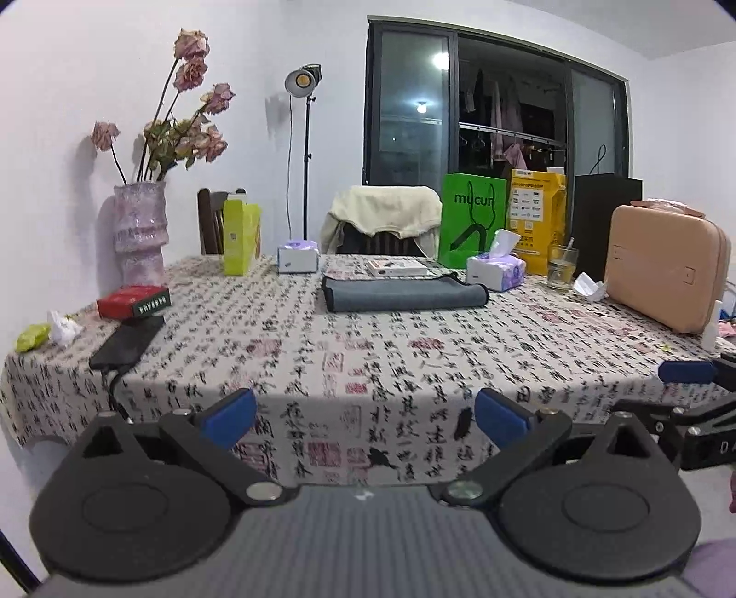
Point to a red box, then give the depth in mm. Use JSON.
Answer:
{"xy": [133, 301], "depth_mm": 467}

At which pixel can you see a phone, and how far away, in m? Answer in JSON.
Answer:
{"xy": [126, 342], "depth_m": 0.383}

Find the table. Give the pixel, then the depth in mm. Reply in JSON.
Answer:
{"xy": [368, 368], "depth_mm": 385}

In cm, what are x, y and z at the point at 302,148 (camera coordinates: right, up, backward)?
(-39.4, 97.3, -194.3)

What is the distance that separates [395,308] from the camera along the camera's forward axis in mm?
574

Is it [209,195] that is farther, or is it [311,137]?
[311,137]

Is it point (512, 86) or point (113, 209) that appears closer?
point (113, 209)

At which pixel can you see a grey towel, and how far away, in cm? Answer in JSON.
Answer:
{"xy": [402, 294], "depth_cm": 57.8}

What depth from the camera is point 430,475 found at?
13.90 inches

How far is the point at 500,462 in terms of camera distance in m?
0.07

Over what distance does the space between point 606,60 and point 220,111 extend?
3194 mm

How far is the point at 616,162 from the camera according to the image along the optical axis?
7.327 ft

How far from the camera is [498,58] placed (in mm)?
2527

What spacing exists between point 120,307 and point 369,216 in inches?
55.74

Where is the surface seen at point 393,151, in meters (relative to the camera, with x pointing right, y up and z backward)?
(0.193, 1.115, -2.300)

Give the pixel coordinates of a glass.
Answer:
(562, 267)

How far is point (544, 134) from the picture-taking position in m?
3.23

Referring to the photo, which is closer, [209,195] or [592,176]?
[592,176]

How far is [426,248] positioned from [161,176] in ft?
4.57

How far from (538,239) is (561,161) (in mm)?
2706

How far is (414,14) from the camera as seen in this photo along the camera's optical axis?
182.3 cm

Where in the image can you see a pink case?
[664,267]

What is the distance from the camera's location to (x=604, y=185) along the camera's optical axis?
0.72 meters
